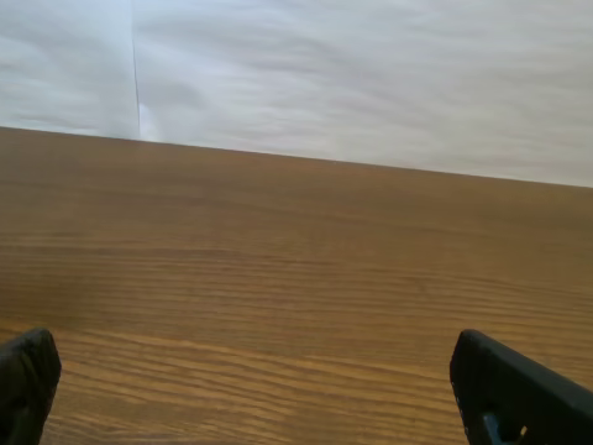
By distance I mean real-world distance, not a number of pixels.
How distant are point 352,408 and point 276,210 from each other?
0.864ft

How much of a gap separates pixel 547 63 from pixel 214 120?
45.7cm

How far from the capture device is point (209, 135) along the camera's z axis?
617mm

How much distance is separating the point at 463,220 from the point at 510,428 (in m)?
0.483

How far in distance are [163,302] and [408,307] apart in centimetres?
22.0

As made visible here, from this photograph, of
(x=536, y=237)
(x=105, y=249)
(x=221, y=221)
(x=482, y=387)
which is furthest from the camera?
(x=536, y=237)

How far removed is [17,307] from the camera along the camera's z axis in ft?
1.014

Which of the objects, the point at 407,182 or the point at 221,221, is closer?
the point at 221,221

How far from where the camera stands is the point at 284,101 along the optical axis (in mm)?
590

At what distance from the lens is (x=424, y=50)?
55.4 cm

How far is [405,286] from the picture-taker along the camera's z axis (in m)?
0.406

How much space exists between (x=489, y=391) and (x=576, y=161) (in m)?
0.685

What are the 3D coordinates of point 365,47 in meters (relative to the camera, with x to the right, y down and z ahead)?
(0.089, -0.233, 0.551)

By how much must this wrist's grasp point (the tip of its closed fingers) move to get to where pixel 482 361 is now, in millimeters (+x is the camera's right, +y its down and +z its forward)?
(48, -3, -11)

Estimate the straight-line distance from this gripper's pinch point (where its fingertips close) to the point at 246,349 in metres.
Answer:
0.224

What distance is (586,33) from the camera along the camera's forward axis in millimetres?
547

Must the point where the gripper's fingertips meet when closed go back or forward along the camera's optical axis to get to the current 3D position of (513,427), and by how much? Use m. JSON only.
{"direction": "back", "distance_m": 0.018}

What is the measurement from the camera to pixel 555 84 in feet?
1.908

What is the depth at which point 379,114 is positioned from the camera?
0.601 m

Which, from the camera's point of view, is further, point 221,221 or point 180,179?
point 180,179

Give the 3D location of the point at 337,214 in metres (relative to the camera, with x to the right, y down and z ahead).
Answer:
(0.049, -0.010, 0.504)

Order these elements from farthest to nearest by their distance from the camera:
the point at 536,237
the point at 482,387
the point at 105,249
the point at 536,237, the point at 105,249, the point at 482,387

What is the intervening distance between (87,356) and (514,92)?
61.0 centimetres

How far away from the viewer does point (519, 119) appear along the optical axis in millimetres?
607

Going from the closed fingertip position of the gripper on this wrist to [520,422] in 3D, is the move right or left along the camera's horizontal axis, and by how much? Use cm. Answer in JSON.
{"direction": "right", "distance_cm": 5.0}

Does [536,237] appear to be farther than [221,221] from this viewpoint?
Yes

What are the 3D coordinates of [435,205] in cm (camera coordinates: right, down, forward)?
(18.1, -2.2, 55.5)
